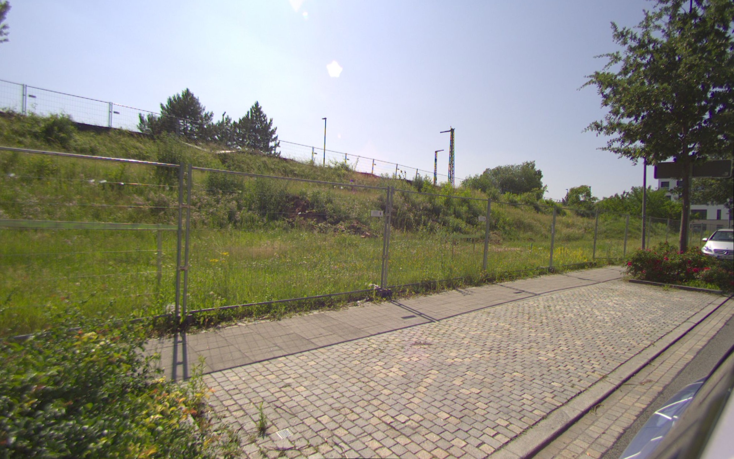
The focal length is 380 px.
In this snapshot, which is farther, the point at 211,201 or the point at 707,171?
the point at 211,201

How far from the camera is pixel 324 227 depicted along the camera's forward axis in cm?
1725

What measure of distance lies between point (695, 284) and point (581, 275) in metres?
2.48

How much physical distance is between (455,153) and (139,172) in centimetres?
5688

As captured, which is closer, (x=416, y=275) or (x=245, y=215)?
(x=416, y=275)

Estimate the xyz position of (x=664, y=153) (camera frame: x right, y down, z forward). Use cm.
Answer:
(888, -200, 1113)

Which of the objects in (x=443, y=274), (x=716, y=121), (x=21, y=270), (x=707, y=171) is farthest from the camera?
(x=707, y=171)

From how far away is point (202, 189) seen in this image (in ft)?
49.8

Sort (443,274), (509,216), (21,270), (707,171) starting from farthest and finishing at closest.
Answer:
(509,216) > (707,171) > (443,274) > (21,270)

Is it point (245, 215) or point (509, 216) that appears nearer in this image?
point (245, 215)

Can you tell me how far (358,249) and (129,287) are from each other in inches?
265

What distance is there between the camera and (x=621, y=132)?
422 inches

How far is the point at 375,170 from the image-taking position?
36.1 metres

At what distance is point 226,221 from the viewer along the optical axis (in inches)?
542

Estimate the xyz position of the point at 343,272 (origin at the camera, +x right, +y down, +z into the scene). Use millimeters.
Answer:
(-366, 928, 7682)

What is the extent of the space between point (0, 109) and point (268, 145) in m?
27.6

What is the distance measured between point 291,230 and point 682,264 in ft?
41.9

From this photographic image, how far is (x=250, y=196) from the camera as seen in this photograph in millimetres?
16312

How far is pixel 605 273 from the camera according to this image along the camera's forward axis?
11.6m

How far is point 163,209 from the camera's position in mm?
12516

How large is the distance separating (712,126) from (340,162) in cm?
2589

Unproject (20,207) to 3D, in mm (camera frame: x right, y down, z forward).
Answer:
(-8861, -430, 9829)

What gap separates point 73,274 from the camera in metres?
6.03
